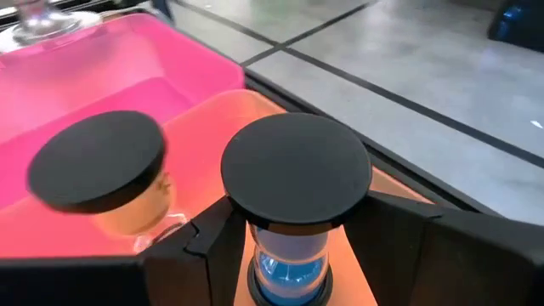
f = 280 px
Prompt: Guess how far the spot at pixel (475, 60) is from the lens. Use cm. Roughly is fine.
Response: approx. 181 centimeters

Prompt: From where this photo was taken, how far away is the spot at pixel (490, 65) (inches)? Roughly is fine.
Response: approx. 69 inches

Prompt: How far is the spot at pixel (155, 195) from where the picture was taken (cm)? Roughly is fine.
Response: approx. 10 centimeters

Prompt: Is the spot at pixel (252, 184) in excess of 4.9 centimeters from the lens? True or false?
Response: true

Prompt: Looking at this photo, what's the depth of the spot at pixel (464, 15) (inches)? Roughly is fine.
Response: approx. 89 inches

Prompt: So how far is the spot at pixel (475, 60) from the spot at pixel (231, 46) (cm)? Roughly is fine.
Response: approx. 173 centimeters

